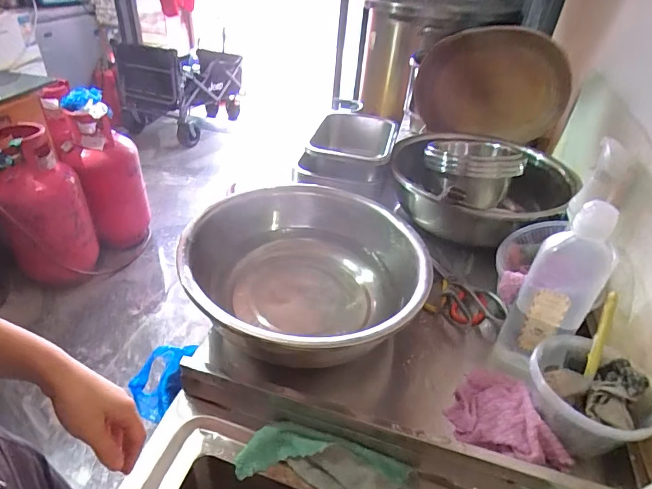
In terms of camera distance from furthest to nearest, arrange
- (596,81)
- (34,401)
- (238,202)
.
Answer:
(34,401), (596,81), (238,202)

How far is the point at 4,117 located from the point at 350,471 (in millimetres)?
1705

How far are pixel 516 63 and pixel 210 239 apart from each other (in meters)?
0.844

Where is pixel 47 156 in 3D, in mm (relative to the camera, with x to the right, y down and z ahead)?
(-1044, -328, 1503)

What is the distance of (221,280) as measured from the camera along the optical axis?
745 millimetres

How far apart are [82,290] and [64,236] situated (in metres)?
0.308

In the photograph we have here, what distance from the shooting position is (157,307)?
5.564ft

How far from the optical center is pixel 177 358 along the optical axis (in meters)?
1.141

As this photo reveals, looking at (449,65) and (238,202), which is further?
(449,65)

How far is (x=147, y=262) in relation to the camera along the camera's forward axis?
1.939m

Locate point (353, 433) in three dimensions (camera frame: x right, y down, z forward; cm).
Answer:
(3.5, 25.3, 57.4)

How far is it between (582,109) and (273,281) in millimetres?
787

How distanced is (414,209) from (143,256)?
57.68 inches

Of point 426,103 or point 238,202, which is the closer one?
point 238,202

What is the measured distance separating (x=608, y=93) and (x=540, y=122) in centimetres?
21.8

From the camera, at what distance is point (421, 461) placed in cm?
57.2

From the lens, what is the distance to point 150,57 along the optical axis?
8.186 ft

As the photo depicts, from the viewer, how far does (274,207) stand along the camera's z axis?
2.705ft

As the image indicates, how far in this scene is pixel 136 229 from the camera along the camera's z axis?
1931 millimetres

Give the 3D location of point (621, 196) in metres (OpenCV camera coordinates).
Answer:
(0.475, -0.078, 0.734)

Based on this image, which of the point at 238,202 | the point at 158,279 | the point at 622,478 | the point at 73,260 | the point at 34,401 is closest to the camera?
the point at 622,478

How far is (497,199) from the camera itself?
0.970m

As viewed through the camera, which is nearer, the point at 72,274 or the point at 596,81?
the point at 596,81
